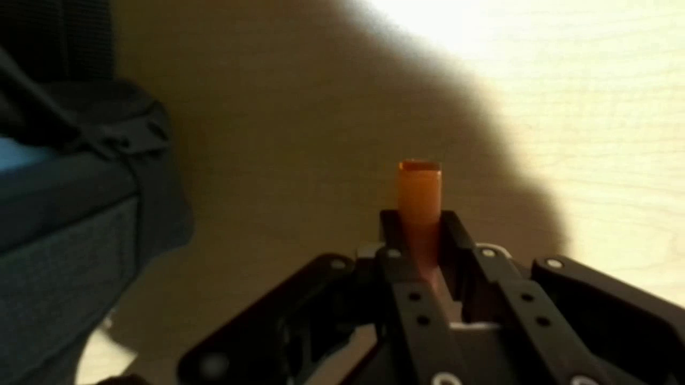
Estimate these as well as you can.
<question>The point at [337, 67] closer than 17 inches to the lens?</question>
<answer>Yes.</answer>
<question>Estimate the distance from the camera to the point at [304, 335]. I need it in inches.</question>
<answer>4.1</answer>
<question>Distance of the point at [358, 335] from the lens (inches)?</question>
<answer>8.6</answer>
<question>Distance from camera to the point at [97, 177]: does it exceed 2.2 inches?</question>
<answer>Yes.</answer>
